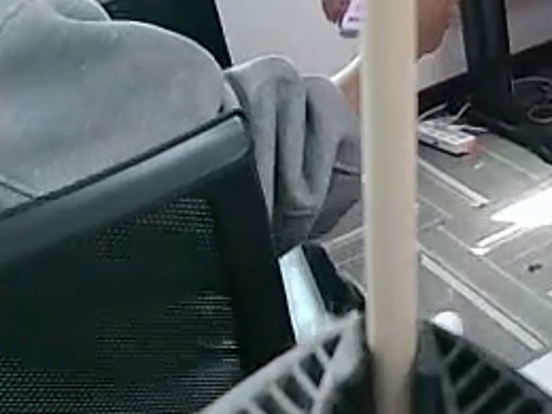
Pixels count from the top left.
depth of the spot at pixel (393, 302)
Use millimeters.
~121 mm
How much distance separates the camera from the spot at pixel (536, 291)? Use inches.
~64.3 in
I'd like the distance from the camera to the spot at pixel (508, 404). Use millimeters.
~107 mm
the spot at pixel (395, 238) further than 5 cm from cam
Yes
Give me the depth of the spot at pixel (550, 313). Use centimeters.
~158.6 cm
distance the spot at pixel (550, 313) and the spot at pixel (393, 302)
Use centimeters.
~154.0 cm
